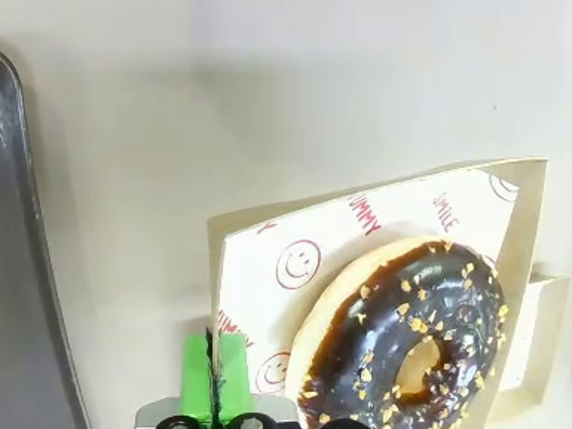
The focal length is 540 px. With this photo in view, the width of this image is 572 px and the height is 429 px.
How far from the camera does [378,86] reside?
1.195 ft

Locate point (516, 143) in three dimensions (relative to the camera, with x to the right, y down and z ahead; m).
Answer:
(0.187, -0.056, 0.408)

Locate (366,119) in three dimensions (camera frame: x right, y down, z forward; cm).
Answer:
(5.7, -6.6, 36.9)

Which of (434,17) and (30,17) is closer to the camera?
(30,17)

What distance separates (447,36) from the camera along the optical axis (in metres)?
0.366

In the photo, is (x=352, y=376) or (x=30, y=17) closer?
(x=352, y=376)

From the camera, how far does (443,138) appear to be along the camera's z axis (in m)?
0.390

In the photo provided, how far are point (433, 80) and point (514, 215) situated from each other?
197 millimetres

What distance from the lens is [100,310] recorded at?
36.4 centimetres

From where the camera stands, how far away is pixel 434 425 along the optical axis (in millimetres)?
177

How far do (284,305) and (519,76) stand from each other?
323 millimetres

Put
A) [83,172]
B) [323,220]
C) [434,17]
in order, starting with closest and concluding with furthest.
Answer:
[323,220] → [83,172] → [434,17]

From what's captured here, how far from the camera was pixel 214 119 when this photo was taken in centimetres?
34.3

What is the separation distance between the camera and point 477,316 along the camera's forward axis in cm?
17.5

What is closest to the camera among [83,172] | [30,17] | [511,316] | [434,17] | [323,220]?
[323,220]

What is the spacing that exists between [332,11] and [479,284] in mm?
232

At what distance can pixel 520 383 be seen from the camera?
1.633 ft

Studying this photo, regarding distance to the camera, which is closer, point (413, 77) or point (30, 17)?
point (30, 17)

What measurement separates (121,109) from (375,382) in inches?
9.52

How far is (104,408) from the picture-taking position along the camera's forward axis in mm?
390

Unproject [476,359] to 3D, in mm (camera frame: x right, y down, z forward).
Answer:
(67, 51, 177)

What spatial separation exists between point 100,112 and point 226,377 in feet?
0.816

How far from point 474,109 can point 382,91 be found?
0.080 m
